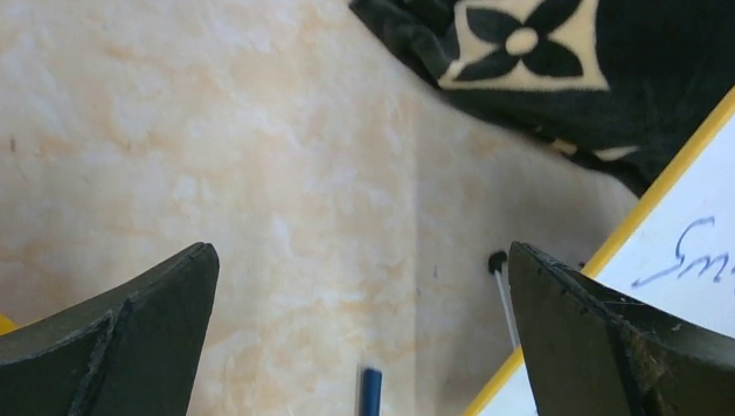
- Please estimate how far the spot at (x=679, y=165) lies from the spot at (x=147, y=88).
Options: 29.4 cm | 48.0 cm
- 29.4 cm
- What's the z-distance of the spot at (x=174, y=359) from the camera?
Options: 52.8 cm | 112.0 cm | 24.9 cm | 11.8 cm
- 11.8 cm
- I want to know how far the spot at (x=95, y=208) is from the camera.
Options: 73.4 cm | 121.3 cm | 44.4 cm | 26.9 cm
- 26.9 cm
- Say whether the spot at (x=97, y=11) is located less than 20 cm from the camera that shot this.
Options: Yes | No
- No
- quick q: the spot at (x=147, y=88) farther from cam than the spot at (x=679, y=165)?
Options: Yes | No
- Yes
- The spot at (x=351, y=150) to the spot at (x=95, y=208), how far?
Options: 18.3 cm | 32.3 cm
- 18.3 cm
